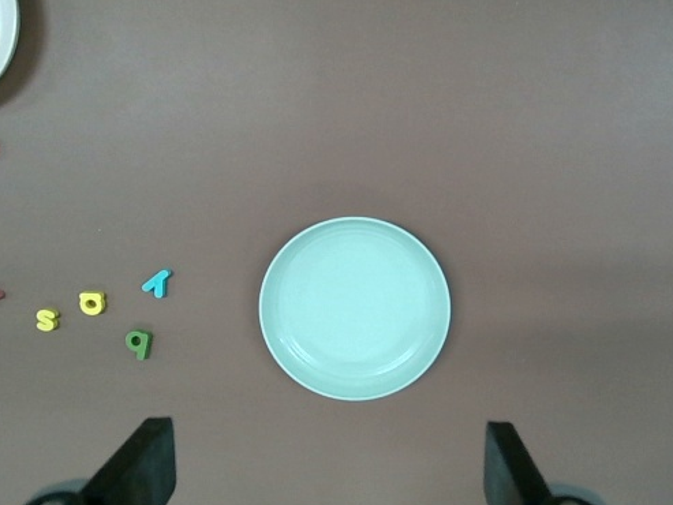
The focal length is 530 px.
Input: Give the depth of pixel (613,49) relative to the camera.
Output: Pixel (613,49) sits about 498 millimetres away.
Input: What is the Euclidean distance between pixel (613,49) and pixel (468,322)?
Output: Roughly 312 millimetres in a straight line.
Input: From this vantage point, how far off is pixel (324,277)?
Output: I'd say 563 millimetres.
